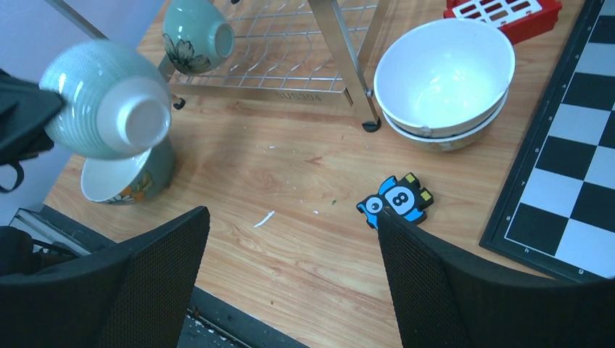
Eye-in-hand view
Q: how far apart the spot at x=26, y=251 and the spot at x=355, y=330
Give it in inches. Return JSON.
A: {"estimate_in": 17.9}
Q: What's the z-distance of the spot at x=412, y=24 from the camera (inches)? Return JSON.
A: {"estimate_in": 17.0}
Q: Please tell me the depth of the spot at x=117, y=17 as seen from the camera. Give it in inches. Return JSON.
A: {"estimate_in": 30.3}
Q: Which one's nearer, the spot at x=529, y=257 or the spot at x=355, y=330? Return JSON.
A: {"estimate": "spot at x=529, y=257"}
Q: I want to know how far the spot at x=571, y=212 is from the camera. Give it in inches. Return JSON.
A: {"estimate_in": 10.0}
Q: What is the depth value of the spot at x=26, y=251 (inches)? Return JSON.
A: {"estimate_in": 16.9}
